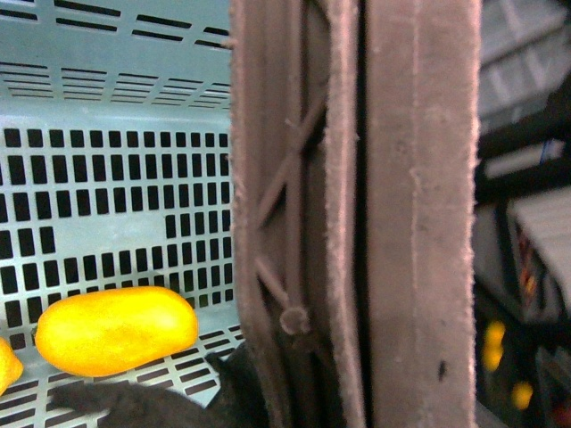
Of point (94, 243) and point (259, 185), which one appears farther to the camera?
point (94, 243)

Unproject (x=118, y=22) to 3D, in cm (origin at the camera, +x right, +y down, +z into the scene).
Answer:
(-7.6, -9.0, 16.1)

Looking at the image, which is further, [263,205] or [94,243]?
[94,243]

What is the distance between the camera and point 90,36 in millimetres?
168

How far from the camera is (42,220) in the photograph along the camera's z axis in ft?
0.874

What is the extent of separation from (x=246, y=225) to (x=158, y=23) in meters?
0.136

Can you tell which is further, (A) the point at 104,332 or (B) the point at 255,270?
(A) the point at 104,332

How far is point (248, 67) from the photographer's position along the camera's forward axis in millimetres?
79

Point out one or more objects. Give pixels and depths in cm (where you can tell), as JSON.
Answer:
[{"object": "mango", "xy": [117, 331], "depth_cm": 25.6}, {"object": "lemon", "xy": [7, 366]}]

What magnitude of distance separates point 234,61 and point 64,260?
0.869ft

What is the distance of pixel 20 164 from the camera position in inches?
10.03

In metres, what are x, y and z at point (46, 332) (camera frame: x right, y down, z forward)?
(-0.165, 0.078, 0.244)

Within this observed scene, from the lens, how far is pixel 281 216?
0.262 ft

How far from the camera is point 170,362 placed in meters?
0.276

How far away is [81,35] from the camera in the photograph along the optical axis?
6.55 inches

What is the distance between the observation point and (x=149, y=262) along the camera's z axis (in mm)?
308

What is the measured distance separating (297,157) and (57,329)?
24.9 centimetres

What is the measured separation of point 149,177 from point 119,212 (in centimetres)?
3.7
